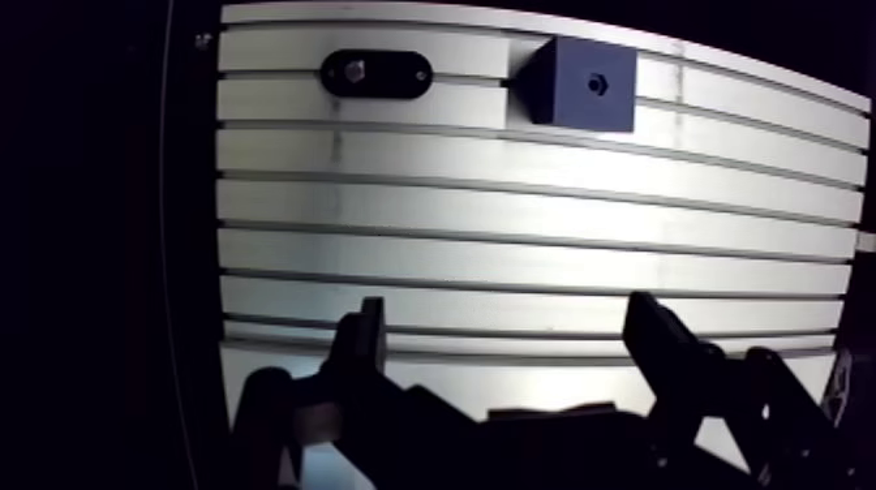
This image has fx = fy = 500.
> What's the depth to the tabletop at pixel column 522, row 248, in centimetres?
48.6
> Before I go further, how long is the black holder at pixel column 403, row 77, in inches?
4.1
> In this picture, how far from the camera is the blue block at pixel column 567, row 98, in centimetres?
38.6
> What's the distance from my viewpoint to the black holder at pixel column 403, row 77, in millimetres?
439
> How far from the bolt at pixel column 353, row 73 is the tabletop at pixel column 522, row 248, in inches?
9.1
